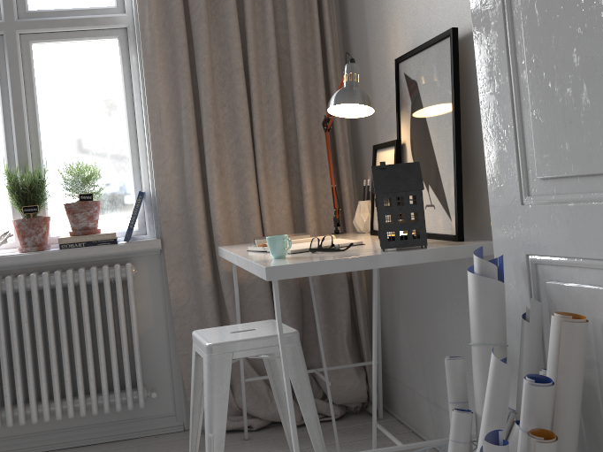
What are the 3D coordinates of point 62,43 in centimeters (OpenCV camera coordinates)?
(-104, -79, 334)

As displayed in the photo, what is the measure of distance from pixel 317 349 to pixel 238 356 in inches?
39.1

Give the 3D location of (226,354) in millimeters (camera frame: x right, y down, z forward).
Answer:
(-228, 390, 2396)

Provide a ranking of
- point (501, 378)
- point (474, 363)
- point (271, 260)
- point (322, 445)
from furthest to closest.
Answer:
point (322, 445), point (271, 260), point (474, 363), point (501, 378)

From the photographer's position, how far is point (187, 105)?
321cm

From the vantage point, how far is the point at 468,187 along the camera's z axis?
7.83ft

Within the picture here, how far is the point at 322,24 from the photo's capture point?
339 centimetres

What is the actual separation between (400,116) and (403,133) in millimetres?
64

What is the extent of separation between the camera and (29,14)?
3.29 meters

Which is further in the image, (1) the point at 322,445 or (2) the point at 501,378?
(1) the point at 322,445

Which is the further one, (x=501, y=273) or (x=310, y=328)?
(x=310, y=328)

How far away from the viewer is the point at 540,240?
1.75m

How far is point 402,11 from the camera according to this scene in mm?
2750

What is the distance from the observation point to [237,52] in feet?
10.7

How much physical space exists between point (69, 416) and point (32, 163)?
1.07 m

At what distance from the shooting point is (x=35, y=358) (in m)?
3.23

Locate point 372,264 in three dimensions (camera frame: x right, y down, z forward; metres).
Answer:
(0.19, 0.10, 2.10)

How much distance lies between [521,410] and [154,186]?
6.92 ft

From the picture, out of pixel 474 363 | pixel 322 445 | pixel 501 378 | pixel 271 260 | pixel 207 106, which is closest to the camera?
pixel 501 378

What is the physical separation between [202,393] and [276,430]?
2.13 ft

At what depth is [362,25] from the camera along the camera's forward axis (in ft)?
10.5

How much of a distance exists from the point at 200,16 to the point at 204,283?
1103 mm

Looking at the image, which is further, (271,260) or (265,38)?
(265,38)
